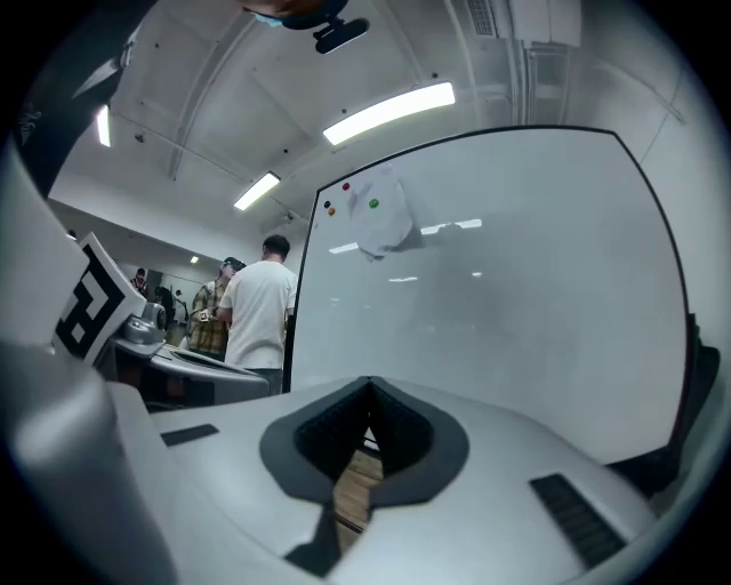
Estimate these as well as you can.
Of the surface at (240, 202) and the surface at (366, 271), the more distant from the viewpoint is the surface at (240, 202).
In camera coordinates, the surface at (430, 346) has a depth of 36.6 cm.
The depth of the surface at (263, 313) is 93.6 cm.
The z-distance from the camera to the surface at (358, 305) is 49.2 cm.
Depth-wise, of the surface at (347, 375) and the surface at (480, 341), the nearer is the surface at (480, 341).
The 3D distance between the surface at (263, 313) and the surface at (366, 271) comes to 78.2 cm.
